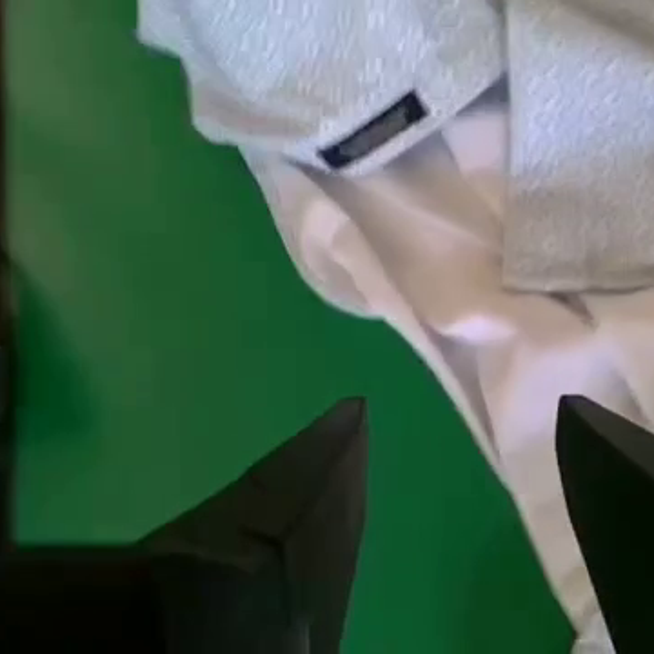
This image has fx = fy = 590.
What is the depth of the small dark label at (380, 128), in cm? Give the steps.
Actual size ≈ 5.0 cm
Opposite edges: (327, 163), (420, 103)
Size in pixels = √((420 − 327)² + (163 − 103)²) = 111 px
Depth = focal length × actual size / size in pixels = 590 × 5.0 / 111 = 26.6 cm
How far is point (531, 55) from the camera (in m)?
0.243
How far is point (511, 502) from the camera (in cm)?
22.8
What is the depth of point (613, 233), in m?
0.240
